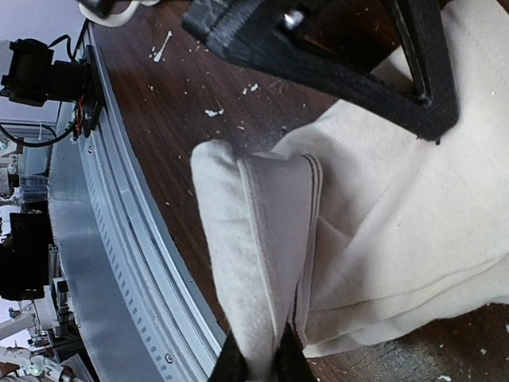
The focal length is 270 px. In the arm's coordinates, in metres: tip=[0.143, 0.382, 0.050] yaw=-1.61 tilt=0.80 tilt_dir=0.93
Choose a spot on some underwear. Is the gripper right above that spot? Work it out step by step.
Underwear: at (262, 239)
Going straight down, the gripper lands at: (308, 306)
Error right in the image ≈ 0.010 m (measured parallel to the ground, though from here the point appears left of the landing spot)
Error up in the image ≈ 0.039 m
Image right, in the arm's axes = (cos(yaw), sin(yaw)) = (cos(-1.61), sin(-1.61)) = (-0.039, -0.999)
Image up, in the arm's axes = (-sin(yaw), cos(yaw)) = (0.999, -0.039)
Move = error right × image right + error up × image up = 0.010 × (-0.039, -0.999) + 0.039 × (0.999, -0.039) = (0.039, -0.012) m
Goal = tip + move = (0.143, 0.382) + (0.039, -0.012) = (0.182, 0.370) m
Length of the move = √(0.039² + (-0.012)²) = 0.041 m
Lined up (within 0.02 m)? 0.041 ≥ 0.02, so no
